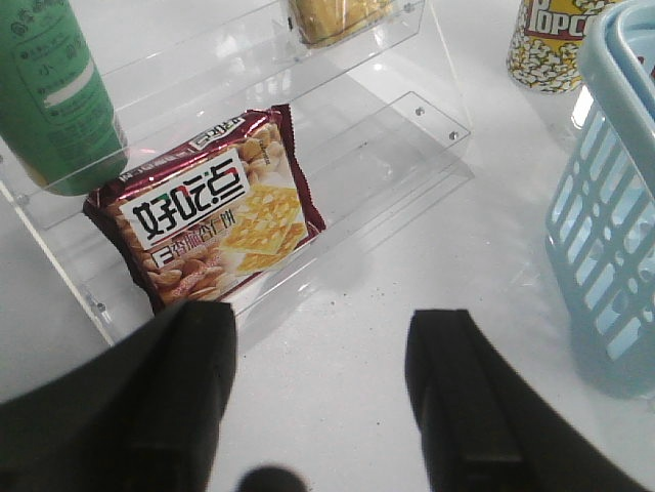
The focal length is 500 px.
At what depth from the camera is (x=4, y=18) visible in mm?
237

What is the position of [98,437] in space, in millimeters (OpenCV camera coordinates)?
(-32, 30, 70)

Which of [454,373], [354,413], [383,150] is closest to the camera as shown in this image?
[454,373]

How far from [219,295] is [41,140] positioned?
0.154 m

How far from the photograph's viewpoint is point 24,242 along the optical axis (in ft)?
1.412

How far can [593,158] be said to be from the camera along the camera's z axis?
0.335 metres

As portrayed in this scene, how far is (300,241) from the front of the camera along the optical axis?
400mm

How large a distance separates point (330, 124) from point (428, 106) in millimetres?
108

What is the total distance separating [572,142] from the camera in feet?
1.645

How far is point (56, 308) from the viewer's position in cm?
39.4

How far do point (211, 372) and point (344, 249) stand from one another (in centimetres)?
33.8

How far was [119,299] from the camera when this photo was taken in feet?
1.307

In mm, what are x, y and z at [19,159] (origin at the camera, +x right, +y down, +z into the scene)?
(-187, -39, 307)

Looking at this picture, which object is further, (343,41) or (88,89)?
(343,41)

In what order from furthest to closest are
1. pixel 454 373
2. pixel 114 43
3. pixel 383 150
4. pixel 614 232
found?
pixel 114 43 → pixel 383 150 → pixel 614 232 → pixel 454 373

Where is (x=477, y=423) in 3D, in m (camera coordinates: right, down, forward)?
(0.023, 0.031, 0.078)

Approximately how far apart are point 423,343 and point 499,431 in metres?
0.026

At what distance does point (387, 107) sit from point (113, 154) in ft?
1.006

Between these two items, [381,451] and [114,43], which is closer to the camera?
[381,451]

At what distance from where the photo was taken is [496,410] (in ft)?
0.266

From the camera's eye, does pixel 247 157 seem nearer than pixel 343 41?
Yes

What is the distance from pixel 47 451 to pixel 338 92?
519 millimetres

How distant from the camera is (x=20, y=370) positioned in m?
0.365
